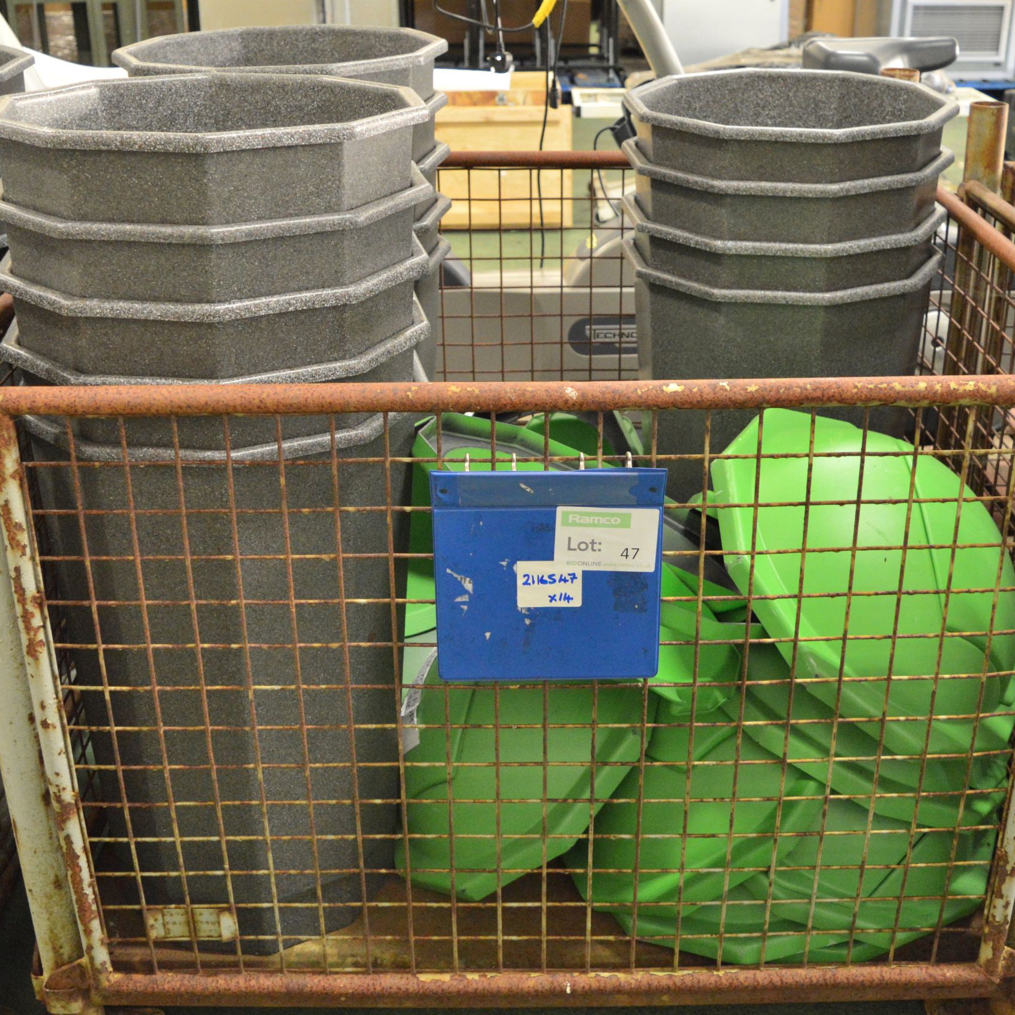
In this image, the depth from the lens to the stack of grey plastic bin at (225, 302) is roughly 1.97 meters.
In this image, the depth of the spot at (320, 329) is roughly 2.02 meters.
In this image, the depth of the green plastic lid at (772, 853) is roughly 2.19 meters.
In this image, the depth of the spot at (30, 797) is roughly 2.11 meters.
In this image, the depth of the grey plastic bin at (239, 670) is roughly 2.13 meters.
